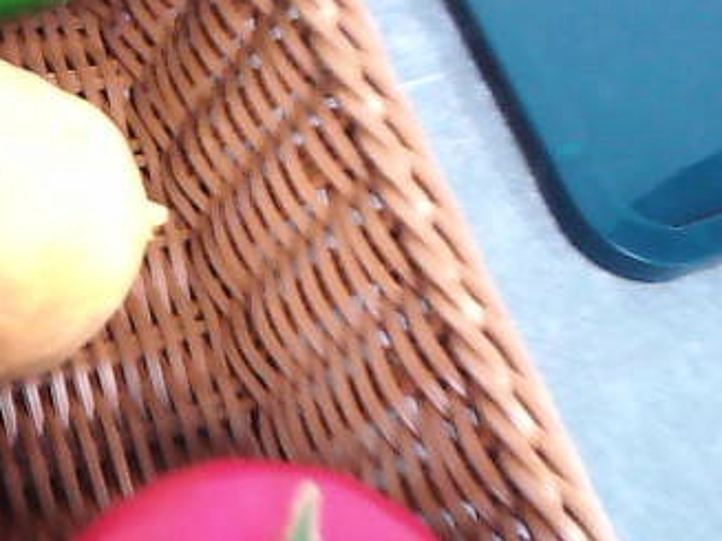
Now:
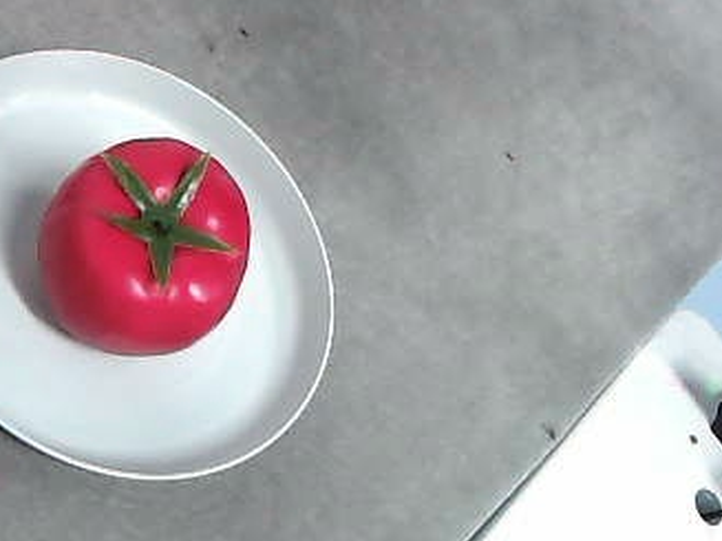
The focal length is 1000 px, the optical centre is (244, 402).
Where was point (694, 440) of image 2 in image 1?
out of view
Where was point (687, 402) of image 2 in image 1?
out of view
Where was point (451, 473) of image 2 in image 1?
out of view
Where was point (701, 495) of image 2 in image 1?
out of view
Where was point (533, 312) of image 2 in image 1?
out of view
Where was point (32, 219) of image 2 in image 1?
out of view
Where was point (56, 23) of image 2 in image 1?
out of view
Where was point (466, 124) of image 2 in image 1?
out of view
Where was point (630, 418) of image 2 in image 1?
out of view
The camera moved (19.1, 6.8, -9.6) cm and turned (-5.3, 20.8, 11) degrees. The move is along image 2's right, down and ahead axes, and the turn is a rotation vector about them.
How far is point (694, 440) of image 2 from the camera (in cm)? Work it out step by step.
In image 1: out of view, so can't triangulate
Estimated depth ≈ 55.3 cm
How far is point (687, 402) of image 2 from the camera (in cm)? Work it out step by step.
In image 1: out of view, so can't triangulate
Estimated depth ≈ 56.1 cm
